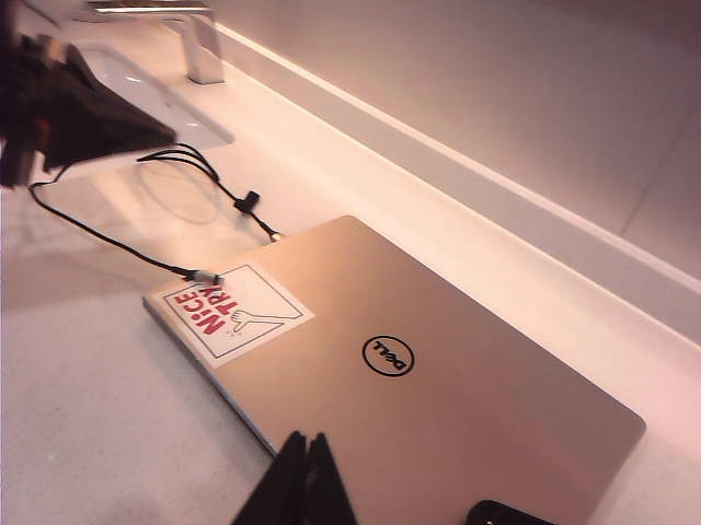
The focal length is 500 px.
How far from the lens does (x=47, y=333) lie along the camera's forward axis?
0.372 meters

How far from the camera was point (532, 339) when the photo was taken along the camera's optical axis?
1.485 feet

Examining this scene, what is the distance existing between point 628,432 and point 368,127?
49.2 centimetres

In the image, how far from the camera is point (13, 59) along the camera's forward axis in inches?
12.03

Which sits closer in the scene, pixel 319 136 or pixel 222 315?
pixel 222 315

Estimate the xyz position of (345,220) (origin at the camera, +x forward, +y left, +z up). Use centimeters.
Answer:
(51.9, 1.2, 4.2)

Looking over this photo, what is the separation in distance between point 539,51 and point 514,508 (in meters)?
0.427

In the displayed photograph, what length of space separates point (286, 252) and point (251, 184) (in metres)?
0.160

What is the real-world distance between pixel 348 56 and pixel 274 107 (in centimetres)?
14.8

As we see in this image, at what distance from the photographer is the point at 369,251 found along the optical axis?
482 mm

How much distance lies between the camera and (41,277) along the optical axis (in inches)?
16.38

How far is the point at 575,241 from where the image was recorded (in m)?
0.538

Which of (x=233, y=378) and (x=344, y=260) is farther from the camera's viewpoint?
(x=344, y=260)

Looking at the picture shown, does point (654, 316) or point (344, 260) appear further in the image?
point (654, 316)

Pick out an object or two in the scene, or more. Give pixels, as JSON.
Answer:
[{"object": "phone", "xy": [509, 512]}]

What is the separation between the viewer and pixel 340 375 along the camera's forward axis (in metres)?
0.357

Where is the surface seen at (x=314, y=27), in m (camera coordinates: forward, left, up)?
(0.725, 0.061, 0.338)

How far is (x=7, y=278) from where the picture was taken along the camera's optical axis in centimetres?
40.9
